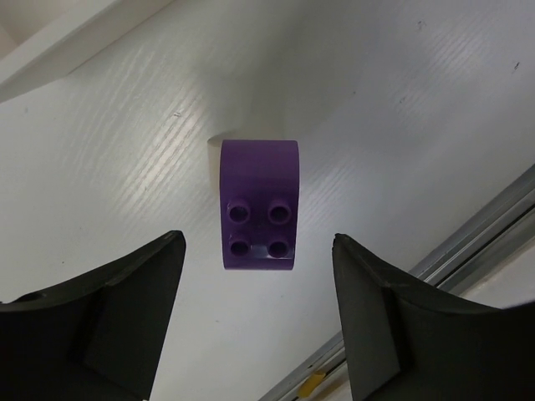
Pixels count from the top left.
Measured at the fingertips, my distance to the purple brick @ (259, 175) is 3.5cm.
